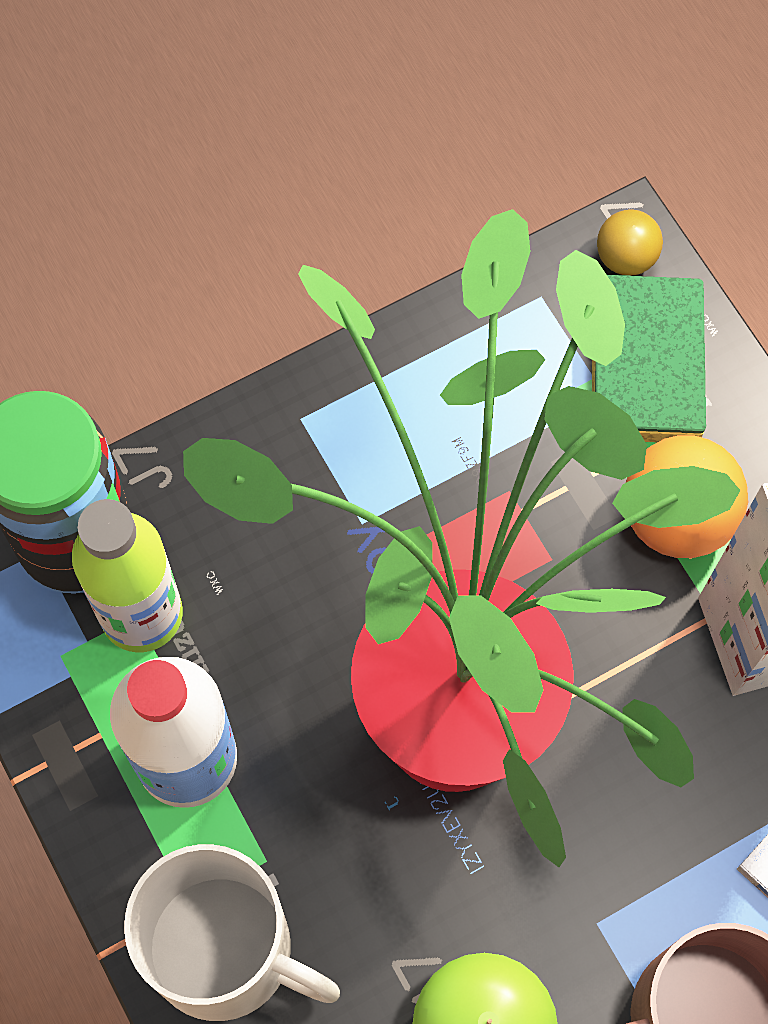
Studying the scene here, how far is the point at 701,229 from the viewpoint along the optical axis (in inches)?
85.42

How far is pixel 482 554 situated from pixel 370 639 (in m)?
0.16

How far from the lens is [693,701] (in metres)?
1.12

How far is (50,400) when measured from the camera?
3.345 ft

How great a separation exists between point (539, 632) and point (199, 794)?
22.3 centimetres

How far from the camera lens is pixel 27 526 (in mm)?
1021

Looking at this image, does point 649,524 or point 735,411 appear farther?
point 735,411

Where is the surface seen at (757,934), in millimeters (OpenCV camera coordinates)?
(202, 229, 996)

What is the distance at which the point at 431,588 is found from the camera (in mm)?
1029

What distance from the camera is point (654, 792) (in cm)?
110.3

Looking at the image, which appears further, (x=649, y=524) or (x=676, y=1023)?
(x=676, y=1023)

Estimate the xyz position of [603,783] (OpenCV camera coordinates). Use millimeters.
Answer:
(132, 163, 1104)

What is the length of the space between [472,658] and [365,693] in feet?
0.67

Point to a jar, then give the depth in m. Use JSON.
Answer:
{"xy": [50, 481], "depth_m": 1.003}

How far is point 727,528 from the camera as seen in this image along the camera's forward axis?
110.5 cm

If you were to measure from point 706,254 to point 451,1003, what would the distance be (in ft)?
4.40

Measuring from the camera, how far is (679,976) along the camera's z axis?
41.81 inches
